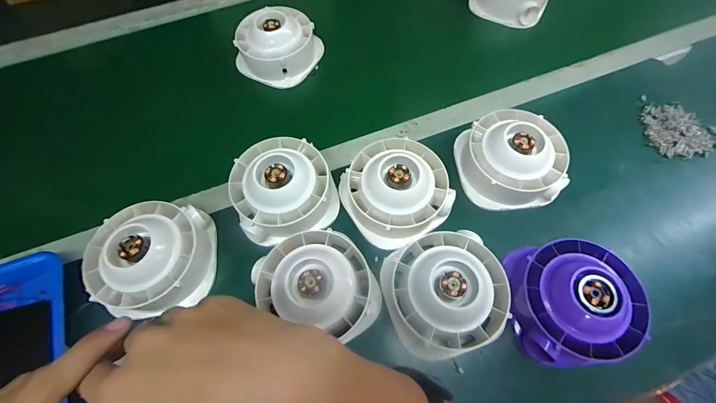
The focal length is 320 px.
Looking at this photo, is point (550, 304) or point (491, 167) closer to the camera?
point (550, 304)

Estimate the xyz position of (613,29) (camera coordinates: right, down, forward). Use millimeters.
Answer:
(802, -538, 1003)

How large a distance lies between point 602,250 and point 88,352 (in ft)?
1.57

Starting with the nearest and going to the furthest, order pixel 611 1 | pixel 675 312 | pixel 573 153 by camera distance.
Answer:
1. pixel 675 312
2. pixel 573 153
3. pixel 611 1

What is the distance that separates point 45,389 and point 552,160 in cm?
50.8

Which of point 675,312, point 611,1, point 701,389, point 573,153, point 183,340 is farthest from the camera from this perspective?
point 611,1

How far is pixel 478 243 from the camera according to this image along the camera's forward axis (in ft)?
1.24

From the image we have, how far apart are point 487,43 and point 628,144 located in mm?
673

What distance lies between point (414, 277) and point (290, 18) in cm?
45.9

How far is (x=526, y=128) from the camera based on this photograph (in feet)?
1.37

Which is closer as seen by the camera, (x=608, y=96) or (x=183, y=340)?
(x=183, y=340)

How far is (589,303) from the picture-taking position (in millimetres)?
331

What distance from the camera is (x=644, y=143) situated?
481mm

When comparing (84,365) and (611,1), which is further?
(611,1)

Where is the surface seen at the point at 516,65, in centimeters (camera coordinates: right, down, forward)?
(55.1, -47.3, 111.0)

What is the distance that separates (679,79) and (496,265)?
490mm

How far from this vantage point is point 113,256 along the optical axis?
36.2 cm

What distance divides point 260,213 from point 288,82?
26.6 cm

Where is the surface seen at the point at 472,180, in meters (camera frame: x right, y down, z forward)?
(0.168, -0.031, 0.469)

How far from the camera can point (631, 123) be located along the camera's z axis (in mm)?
498

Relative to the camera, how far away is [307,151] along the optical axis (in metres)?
0.45

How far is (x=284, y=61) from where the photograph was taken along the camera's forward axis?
51.8cm

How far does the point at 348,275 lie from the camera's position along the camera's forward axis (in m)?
0.36
